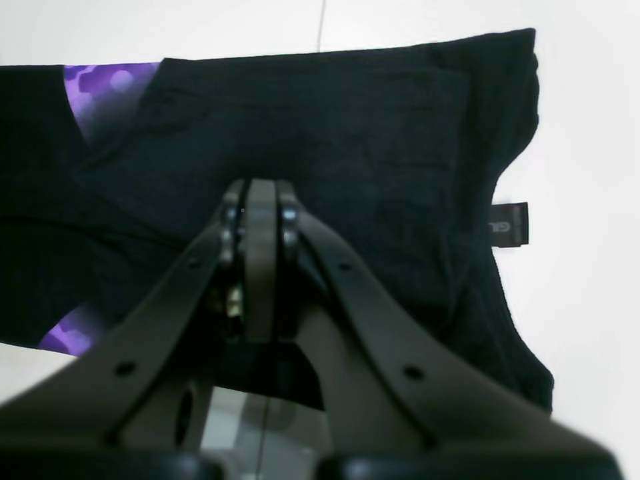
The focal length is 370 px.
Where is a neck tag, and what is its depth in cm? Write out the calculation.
Location: (508, 225)
Opposite edges: (508, 203), (509, 247)
Size in the image = √((509 − 508)² + (247 − 203)²) = 44 px
Actual size ≈ 2.2 cm
Depth = focal length × actual size / size in the image = 370 × 2.2 / 44 = 18.5 cm
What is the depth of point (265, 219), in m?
0.097
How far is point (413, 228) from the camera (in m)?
0.176
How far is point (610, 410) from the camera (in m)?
0.170
